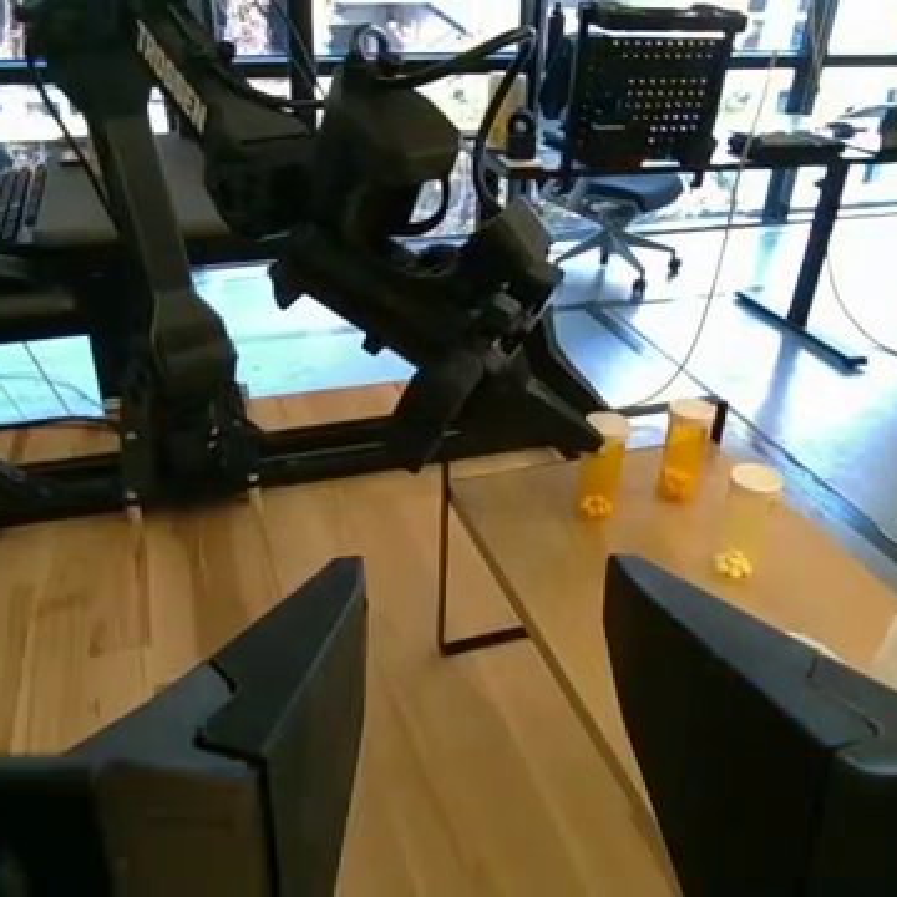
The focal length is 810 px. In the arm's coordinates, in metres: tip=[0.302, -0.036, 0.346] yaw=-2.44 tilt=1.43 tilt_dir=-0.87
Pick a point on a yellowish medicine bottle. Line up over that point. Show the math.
Yellowish medicine bottle: at (601, 464)
Where the gripper would land: below the image
Error right in the image ≈ 0.095 m
Error up in the image ≈ 0.319 m
Image right, in the arm's axes = (cos(yaw), sin(yaw)) = (cos(-2.44), sin(-2.44)) = (-0.764, -0.645)
Image up, in the arm's axes = (-sin(yaw), cos(yaw)) = (0.645, -0.764)
Move = error right × image right + error up × image up = 0.095 × (-0.764, -0.645) + 0.319 × (0.645, -0.764) = (0.133, -0.305) m
New position = tip + move = (0.302, -0.036) + (0.133, -0.305) = (0.435, -0.341) m
Length of the move = √(0.133² + (-0.305)²) = 0.333 m
Lined up to begin with (within 0.02 m)? 0.333 ≥ 0.02, so no
